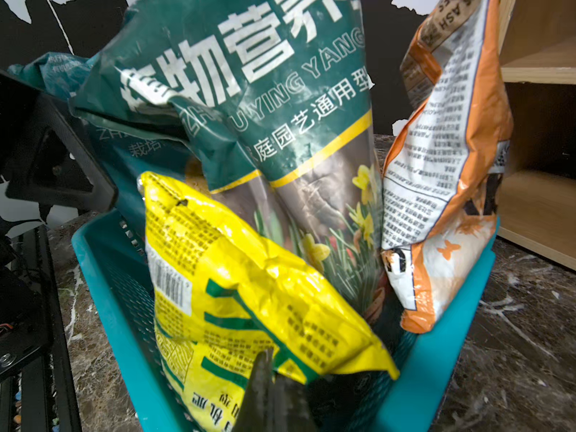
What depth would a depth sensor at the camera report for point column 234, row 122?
~127 mm
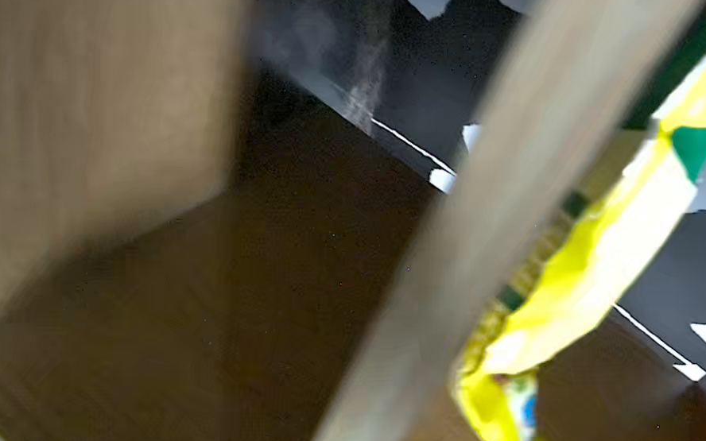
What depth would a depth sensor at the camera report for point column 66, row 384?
~227 mm
